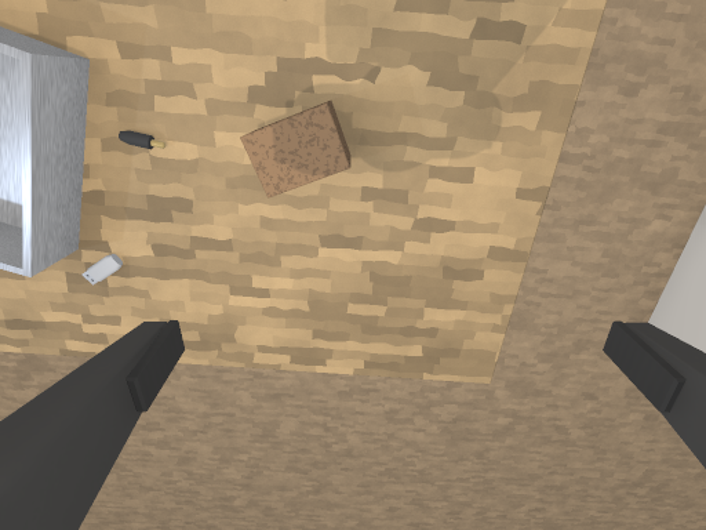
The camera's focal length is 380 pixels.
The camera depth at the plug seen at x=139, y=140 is 31.6 cm.
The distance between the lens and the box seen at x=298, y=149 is 27.4 cm.
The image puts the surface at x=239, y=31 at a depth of 29.2 cm.
